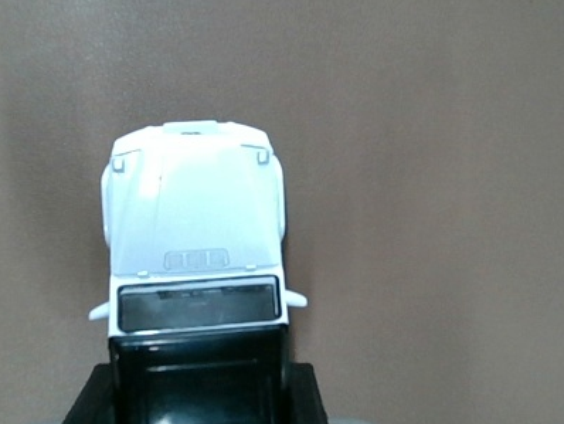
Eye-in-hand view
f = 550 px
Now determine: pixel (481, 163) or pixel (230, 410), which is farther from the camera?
pixel (481, 163)
